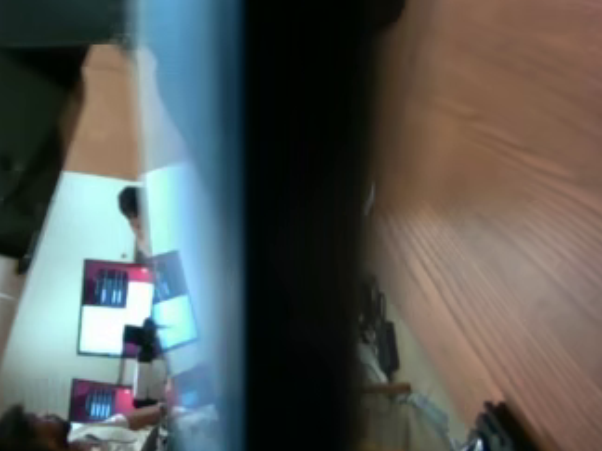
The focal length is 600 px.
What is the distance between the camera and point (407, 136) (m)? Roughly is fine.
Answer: 0.81 m
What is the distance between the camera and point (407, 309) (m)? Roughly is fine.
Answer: 0.75 m
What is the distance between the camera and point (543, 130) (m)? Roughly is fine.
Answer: 0.56 m
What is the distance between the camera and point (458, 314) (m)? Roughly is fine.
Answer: 0.65 m
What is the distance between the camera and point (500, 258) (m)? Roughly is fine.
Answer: 0.59 m
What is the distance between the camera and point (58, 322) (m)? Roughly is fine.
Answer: 3.44 m
